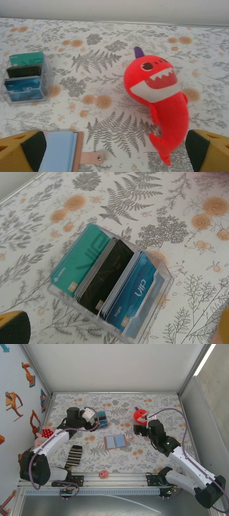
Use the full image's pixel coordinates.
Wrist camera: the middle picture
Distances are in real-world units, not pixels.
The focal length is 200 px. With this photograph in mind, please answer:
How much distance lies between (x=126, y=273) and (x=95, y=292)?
4.2cm

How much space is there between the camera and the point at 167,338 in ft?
0.799

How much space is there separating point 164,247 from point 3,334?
25.4cm

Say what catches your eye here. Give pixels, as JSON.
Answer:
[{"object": "clear box", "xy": [137, 322]}]

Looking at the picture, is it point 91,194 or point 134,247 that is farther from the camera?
point 91,194

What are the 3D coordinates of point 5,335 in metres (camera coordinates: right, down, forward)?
(-0.043, 0.031, 0.080)

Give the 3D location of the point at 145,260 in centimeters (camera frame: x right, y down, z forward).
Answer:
(3.9, 0.3, 24.2)

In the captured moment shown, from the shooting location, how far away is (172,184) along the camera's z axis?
0.353 metres

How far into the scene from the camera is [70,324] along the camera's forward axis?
0.273 m

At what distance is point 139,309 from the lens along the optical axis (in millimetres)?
227

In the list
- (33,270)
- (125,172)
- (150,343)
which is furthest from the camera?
(125,172)

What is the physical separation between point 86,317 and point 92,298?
0.198ft

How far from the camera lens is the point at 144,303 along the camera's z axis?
0.755 feet

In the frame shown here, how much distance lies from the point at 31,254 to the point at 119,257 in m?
0.174

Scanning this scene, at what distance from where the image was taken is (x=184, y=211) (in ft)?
1.054

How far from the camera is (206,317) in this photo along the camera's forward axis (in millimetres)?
246

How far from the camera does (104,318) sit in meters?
0.217

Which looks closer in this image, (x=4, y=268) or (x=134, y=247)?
(x=134, y=247)
